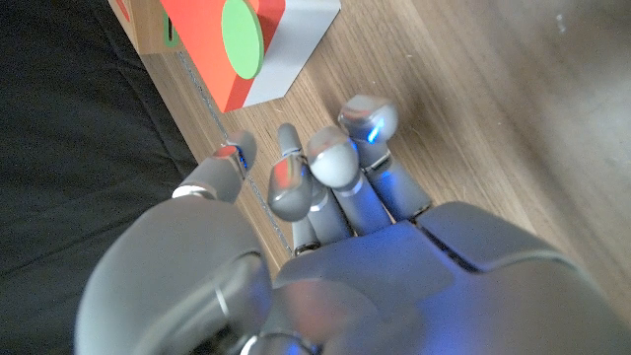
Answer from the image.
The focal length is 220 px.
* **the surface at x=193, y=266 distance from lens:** 4.7 centimetres
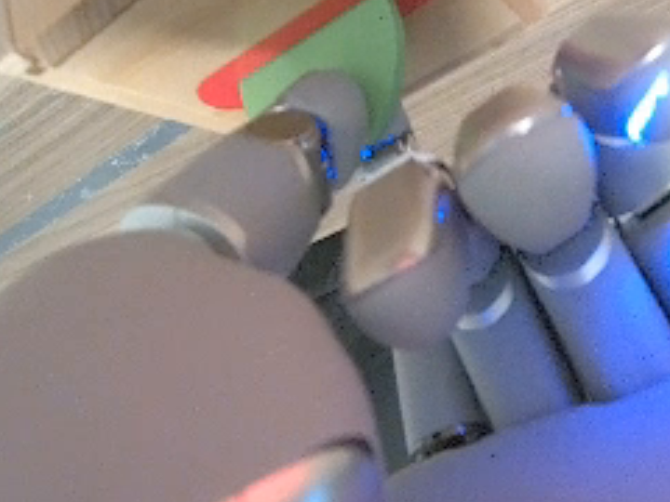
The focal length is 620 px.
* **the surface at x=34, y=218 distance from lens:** 45.2 centimetres
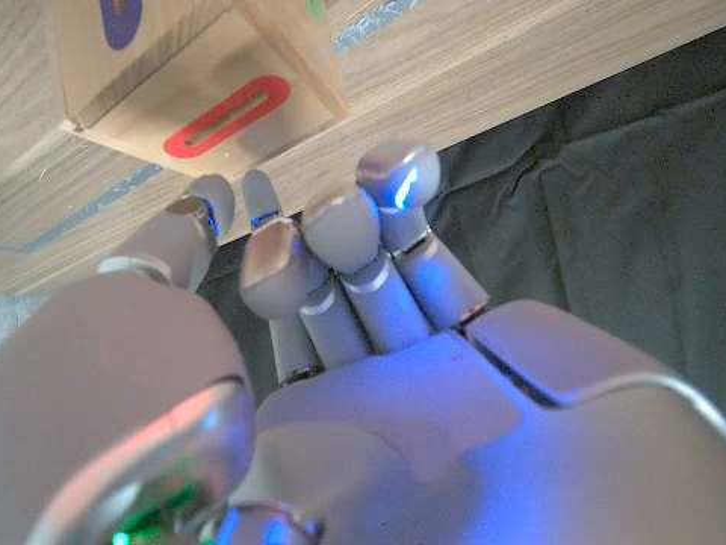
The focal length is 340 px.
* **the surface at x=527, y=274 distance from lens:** 47.3 centimetres
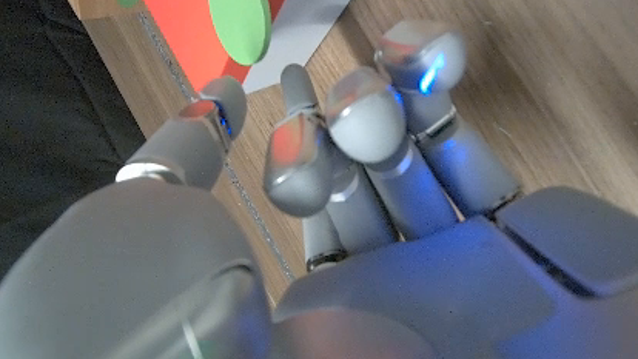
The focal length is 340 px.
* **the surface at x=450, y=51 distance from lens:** 7.6 centimetres
